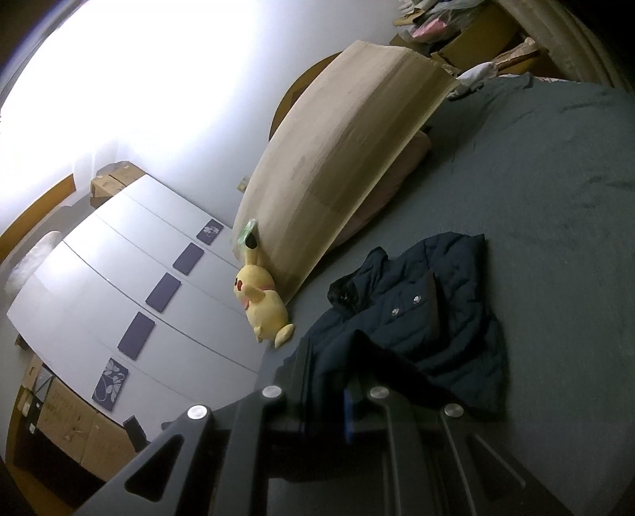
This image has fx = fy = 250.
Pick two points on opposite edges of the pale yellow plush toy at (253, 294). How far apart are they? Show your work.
Real size ~ 14.3 cm
Opposite edges: (240, 301), (274, 285)
Size in the image = sqrt((274 - 240)**2 + (301 - 285)**2) = 38 px
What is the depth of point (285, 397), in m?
0.079
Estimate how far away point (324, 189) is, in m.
0.684
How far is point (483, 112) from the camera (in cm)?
46.2
